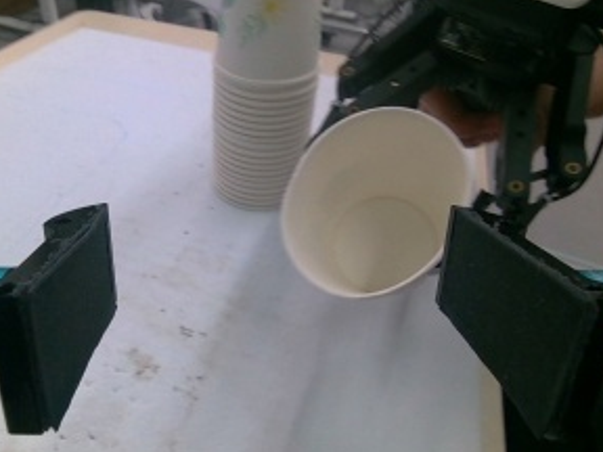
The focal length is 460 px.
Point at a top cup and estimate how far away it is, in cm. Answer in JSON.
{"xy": [269, 30], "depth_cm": 26.0}
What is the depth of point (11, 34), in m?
2.164
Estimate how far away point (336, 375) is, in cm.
24.9
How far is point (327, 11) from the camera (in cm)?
251.2
